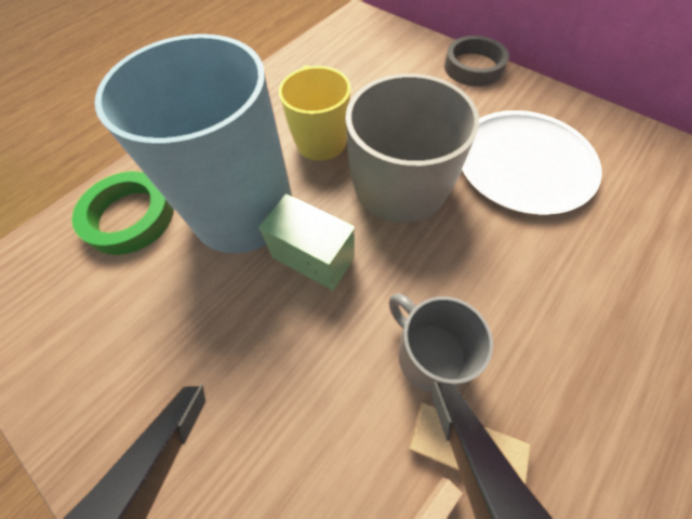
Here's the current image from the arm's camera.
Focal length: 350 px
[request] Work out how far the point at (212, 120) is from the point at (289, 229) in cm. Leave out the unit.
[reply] 16.6
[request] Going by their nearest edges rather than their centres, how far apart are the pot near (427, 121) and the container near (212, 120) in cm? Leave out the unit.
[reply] 7.0
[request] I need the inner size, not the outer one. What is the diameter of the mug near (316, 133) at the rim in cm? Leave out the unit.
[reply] 8.1
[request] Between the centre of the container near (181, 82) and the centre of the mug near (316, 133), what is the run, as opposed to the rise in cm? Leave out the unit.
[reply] 14.9
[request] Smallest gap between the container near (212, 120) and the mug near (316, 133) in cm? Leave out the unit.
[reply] 4.0
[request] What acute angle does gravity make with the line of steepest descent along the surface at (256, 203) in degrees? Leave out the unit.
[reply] 2
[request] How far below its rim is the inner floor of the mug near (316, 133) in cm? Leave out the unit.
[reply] 8.0
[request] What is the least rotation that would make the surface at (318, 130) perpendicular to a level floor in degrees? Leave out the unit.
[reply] 3
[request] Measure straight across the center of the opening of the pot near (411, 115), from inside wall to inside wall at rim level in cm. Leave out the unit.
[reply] 12.6
